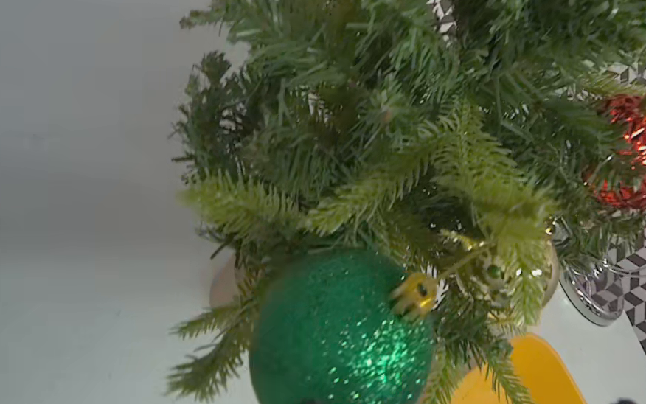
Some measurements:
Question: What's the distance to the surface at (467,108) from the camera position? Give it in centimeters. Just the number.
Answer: 21.0

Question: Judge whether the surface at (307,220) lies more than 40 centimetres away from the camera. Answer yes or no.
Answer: No

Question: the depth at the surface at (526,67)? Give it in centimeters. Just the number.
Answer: 20.9

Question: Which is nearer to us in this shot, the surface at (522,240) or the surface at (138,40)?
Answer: surface at (522,240)

